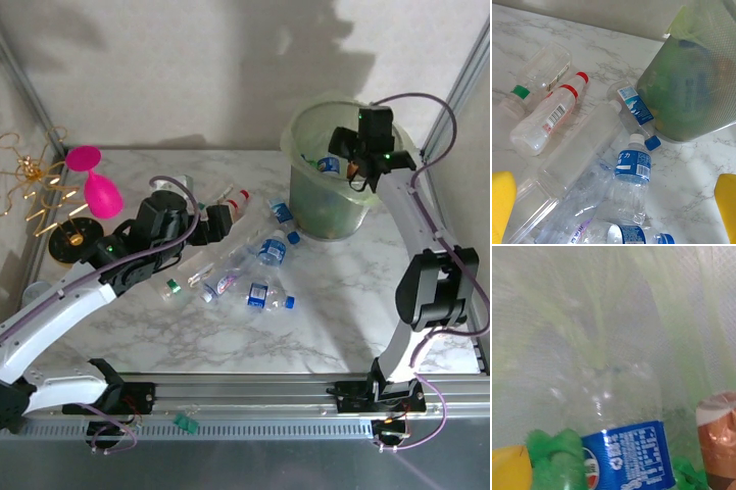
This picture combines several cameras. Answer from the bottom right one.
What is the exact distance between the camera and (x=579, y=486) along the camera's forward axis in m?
0.21

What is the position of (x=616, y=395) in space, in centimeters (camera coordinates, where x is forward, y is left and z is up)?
(22.1, -0.2, -1.8)

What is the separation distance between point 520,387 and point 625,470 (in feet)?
0.30

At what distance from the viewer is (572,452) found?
219 millimetres

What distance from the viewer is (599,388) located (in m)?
0.23

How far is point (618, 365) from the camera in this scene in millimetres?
227

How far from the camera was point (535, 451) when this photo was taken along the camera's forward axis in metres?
0.23

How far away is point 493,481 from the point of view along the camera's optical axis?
81 mm

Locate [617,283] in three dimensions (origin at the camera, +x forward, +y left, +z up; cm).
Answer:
(17.8, -0.2, 4.9)

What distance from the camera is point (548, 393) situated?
234 millimetres

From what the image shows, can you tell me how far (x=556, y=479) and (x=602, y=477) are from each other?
0.115ft

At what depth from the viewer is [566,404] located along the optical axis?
238mm

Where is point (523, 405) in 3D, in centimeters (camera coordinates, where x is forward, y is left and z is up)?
(22.9, 6.2, -2.5)

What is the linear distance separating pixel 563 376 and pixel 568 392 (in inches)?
0.52

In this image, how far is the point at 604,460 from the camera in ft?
0.64
